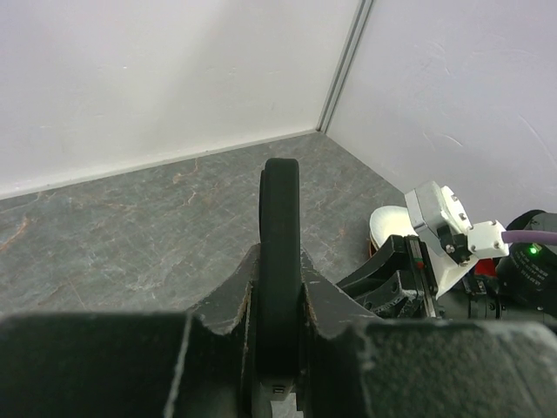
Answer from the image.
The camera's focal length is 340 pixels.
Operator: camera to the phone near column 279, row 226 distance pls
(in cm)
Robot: Its depth is about 10.3 cm.
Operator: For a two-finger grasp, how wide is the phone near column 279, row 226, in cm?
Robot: That'd be about 1.2 cm.
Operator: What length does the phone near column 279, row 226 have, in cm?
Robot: 7.1 cm.
